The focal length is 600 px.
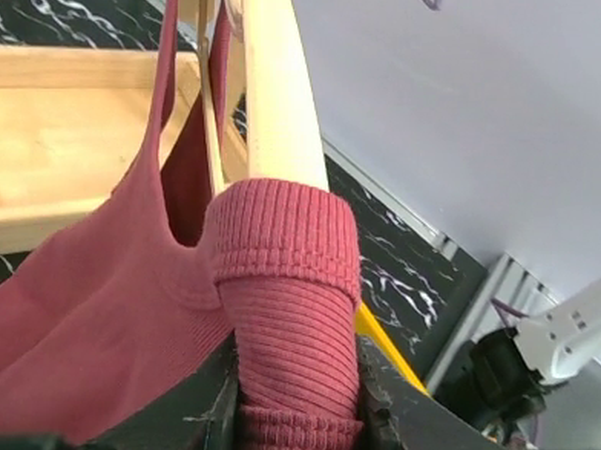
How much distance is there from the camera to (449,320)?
0.767 m

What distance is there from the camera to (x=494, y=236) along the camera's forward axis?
906mm

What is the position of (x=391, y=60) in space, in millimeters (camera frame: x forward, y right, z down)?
(862, 131, -234)

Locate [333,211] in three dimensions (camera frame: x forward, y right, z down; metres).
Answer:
(0.120, 0.007, -0.002)

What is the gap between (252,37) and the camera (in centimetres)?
14.1

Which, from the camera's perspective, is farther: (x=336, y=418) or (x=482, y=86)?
(x=482, y=86)

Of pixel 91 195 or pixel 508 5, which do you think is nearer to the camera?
pixel 91 195

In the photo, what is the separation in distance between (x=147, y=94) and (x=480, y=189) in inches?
19.17

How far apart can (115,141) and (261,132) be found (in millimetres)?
625

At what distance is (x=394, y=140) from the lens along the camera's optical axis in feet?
3.017

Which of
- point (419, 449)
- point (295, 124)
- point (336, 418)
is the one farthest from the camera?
point (295, 124)

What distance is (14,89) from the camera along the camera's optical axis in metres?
0.695

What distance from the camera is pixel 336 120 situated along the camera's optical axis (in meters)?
0.957

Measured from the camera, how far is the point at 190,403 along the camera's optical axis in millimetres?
92

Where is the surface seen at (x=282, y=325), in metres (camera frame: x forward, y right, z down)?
(0.108, -0.003, 0.018)

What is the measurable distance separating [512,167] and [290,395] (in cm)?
80.4

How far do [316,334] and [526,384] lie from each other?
0.513 m

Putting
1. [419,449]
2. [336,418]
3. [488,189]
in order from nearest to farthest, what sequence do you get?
[419,449], [336,418], [488,189]

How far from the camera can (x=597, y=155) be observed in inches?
30.40

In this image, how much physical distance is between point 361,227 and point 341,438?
0.711 m

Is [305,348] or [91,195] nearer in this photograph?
[305,348]

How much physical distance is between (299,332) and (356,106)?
2.782 feet

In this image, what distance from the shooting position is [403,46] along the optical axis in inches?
33.18
